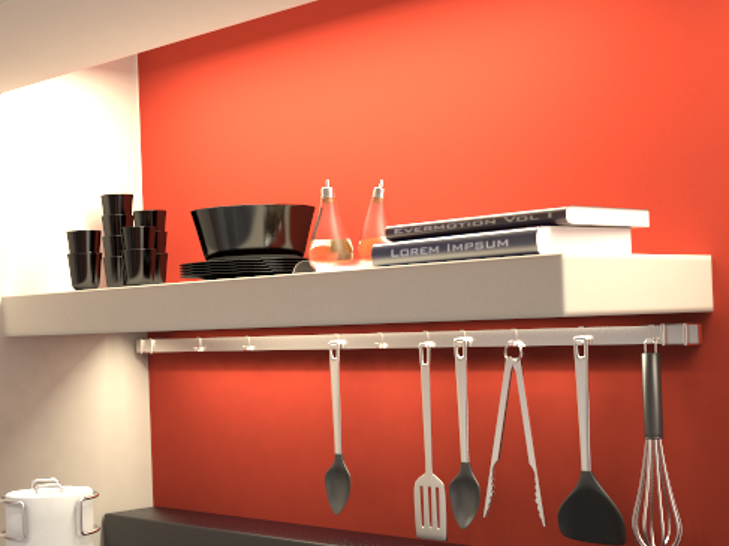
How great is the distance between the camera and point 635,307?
1.86 meters

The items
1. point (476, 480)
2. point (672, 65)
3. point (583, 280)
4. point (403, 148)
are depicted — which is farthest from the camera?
point (403, 148)

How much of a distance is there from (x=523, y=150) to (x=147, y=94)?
1.04 metres

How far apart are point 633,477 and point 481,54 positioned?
0.75 m

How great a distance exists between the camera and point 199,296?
2.24 m

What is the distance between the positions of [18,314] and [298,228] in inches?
25.3

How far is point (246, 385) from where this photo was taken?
107 inches

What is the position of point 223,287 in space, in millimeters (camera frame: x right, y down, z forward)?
(-234, 25, 2194)

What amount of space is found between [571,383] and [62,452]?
3.77 ft

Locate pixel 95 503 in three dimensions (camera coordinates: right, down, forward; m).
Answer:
(-0.58, 0.50, 2.81)

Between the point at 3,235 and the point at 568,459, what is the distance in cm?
124

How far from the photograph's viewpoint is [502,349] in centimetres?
227

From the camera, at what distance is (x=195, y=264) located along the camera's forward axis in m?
2.37

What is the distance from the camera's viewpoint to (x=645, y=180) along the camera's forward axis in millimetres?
2085

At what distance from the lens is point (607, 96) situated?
6.99 ft

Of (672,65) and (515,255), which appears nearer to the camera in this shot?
(515,255)

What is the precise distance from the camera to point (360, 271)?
78.0 inches

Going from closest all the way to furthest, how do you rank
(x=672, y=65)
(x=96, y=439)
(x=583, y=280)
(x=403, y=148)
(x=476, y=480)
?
1. (x=583, y=280)
2. (x=672, y=65)
3. (x=476, y=480)
4. (x=403, y=148)
5. (x=96, y=439)

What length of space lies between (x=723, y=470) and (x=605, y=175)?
487 millimetres

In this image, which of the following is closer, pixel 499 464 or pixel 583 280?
pixel 583 280

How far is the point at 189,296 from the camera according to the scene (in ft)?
7.40

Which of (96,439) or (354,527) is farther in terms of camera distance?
(96,439)

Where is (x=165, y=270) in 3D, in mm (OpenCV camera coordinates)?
(-409, -6, 2705)
